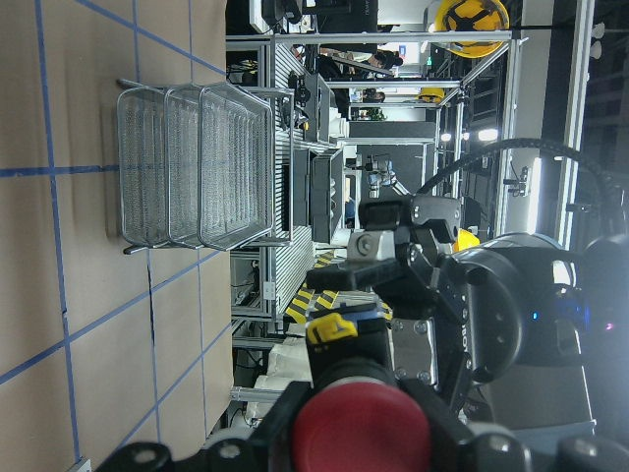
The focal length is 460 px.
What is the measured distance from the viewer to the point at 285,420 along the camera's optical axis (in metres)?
0.121

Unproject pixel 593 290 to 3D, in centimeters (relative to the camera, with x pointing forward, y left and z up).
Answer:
(24.7, -15.0, -2.9)

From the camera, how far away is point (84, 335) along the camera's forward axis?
688 mm

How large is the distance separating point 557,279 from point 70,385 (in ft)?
2.168

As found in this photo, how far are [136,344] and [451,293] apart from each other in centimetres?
75.6

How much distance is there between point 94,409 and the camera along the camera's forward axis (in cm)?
72.2

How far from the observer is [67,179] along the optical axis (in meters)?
0.635

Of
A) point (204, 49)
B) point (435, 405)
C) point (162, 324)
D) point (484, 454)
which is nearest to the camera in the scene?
point (484, 454)

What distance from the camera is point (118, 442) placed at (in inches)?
31.33

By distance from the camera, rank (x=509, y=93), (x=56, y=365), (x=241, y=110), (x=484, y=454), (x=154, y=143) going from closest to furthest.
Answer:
(x=484, y=454), (x=56, y=365), (x=154, y=143), (x=241, y=110), (x=509, y=93)

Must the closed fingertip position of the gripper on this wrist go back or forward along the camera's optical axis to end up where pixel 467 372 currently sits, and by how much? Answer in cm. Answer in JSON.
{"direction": "forward", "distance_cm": 6.4}

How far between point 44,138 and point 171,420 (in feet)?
2.214

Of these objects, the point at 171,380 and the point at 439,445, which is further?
the point at 171,380

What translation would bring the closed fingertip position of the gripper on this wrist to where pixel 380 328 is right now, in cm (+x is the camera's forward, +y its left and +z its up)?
(0.0, -1.0, 2.5)

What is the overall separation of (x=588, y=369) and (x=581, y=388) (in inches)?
3.39

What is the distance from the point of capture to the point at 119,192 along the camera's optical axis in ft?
2.497

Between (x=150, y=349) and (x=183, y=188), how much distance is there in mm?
345

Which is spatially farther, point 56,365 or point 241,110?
point 241,110

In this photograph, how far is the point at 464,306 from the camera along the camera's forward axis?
0.775 ft

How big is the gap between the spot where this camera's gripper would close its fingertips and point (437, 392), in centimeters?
7.0

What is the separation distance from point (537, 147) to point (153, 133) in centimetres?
64.0

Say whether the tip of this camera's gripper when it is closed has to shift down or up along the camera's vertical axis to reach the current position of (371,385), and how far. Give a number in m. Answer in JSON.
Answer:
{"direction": "up", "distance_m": 0.018}

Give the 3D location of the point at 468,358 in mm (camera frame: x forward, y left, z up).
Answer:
(228, -76, -60)

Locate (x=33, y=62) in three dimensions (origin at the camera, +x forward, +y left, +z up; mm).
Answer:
(564, 352, 218)

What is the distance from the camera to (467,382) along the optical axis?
0.737 feet

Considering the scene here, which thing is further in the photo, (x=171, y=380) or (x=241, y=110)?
(x=171, y=380)

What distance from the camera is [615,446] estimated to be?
97mm
